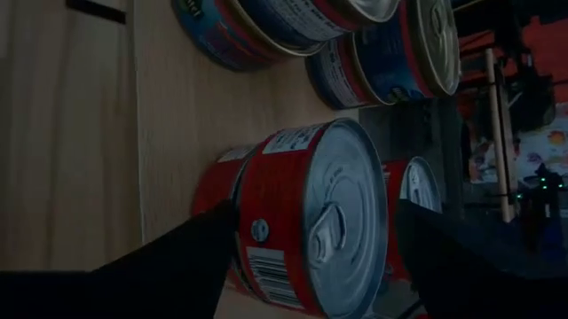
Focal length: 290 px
[request] Give the straight-line distance between the tin seen at (312, 229) and the tool tip.
[reply] 0.007 meters
